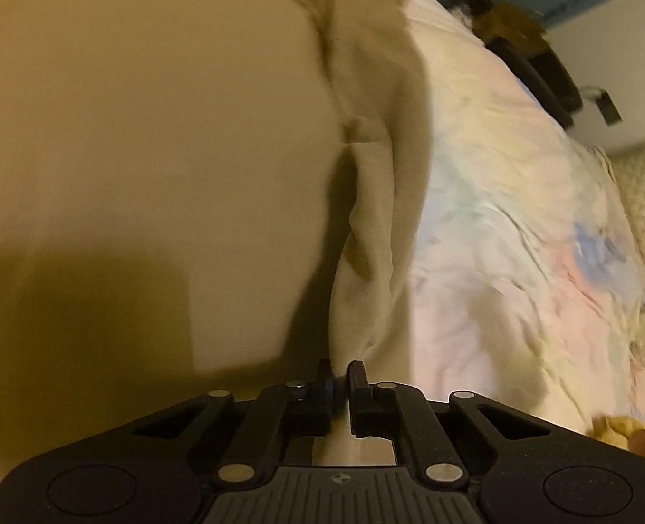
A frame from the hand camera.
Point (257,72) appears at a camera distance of 211 millimetres.
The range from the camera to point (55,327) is 115 millimetres.
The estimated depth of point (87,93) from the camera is 144 millimetres.
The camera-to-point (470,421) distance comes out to 73 millimetres.
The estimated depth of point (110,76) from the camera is 153 millimetres.
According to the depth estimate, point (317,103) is 230 millimetres from the camera.
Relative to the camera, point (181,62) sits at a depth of 181 millimetres.
